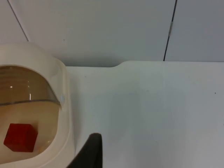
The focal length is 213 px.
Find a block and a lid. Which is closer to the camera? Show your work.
Block: at (20, 137), depth: about 48.2 cm
Lid: at (28, 88), depth: about 34.5 cm
Comparison: 34.5 < 48.2
Answer: lid
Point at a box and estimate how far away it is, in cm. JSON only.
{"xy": [67, 116], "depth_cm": 40.5}
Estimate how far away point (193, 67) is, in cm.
63.4
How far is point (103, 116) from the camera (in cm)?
55.4
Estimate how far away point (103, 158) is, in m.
0.491
